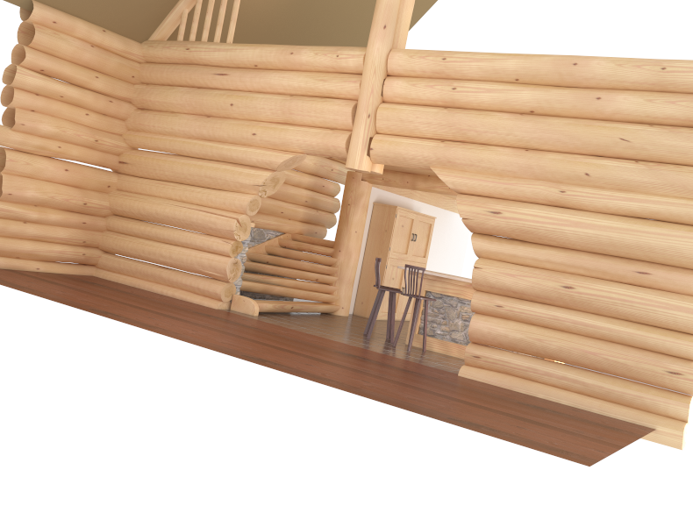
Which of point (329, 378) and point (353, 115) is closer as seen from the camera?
point (329, 378)

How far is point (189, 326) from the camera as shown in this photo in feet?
34.4

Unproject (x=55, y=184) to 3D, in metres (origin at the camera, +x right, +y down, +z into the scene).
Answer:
(-5.01, -1.30, 13.65)

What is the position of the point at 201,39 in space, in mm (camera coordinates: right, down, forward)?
(-2591, -3935, 13977)

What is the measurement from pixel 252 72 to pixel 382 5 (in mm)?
2672

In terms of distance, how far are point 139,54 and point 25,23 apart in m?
2.09

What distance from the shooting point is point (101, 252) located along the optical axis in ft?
48.1

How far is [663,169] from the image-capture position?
9.35 m

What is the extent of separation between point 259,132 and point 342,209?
11.3ft

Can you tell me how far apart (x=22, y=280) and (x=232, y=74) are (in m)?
4.74

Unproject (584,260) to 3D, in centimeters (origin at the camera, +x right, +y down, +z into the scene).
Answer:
(305, 1, 985)

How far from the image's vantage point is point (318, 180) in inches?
659

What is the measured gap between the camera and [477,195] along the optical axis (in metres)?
10.8

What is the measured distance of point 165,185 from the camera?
1405 cm

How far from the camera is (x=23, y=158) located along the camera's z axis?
13.1 meters

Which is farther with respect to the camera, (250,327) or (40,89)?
(40,89)

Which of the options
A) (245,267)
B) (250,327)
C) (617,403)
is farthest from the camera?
(245,267)

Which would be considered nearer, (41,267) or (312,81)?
(312,81)

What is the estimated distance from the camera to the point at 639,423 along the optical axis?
9.16m

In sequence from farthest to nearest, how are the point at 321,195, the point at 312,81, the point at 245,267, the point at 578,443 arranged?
the point at 321,195 > the point at 245,267 > the point at 312,81 > the point at 578,443

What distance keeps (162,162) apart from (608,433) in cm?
911

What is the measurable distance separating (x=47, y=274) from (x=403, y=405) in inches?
323

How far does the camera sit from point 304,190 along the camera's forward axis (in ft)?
53.8
